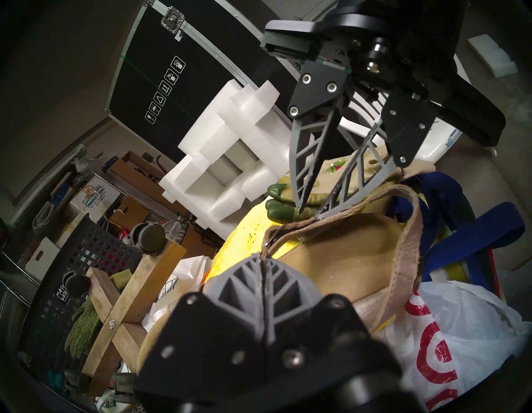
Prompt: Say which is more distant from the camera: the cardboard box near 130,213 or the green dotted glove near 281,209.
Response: cardboard box

